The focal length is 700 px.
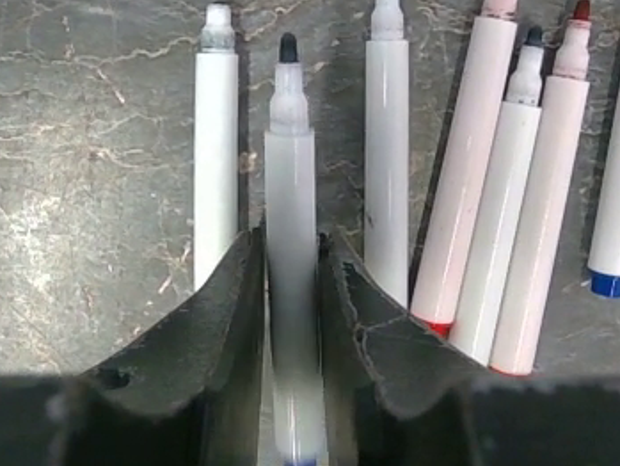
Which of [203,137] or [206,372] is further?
[203,137]

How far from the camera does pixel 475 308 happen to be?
0.153 m

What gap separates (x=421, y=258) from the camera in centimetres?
15.5

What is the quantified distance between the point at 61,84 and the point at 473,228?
0.312 ft

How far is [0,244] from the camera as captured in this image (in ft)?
0.518

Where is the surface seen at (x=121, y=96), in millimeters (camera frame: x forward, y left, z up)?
(150, 41, 30)

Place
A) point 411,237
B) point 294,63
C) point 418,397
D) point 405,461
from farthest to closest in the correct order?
point 411,237 → point 294,63 → point 418,397 → point 405,461

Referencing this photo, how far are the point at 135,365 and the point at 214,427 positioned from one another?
0.068 ft

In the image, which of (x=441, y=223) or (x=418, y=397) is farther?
(x=441, y=223)

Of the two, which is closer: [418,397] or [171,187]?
[418,397]

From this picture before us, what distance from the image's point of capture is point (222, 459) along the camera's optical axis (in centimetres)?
7.1

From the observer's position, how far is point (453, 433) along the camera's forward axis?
43 mm

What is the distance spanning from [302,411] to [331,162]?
0.054m

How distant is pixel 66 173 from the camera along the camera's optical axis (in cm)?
15.4

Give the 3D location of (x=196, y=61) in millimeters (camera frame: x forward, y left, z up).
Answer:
(149, 25, 37)

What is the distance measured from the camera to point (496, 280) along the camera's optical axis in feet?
0.497

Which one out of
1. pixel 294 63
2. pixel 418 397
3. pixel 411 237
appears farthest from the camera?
pixel 411 237

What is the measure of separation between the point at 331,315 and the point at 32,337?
3.37 inches

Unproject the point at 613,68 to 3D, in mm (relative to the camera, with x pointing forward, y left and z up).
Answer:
(151, -67, 36)

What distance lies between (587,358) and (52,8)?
5.76 inches

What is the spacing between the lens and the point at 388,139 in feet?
0.478

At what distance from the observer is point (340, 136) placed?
154mm

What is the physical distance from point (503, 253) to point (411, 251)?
0.021 meters
